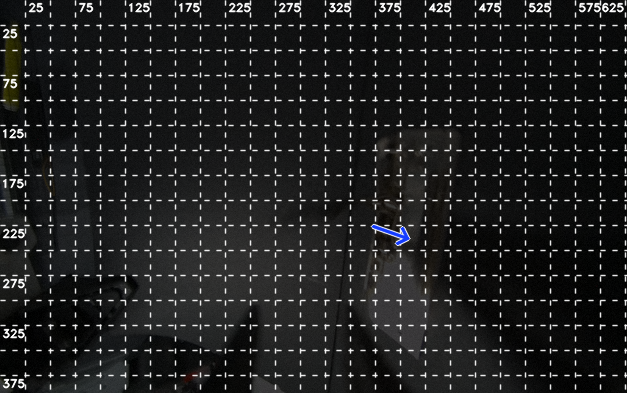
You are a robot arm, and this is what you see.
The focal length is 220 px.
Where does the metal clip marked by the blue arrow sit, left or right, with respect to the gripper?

Right

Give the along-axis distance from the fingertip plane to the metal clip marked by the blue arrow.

2 centimetres

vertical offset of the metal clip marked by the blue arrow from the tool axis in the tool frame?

2 centimetres up

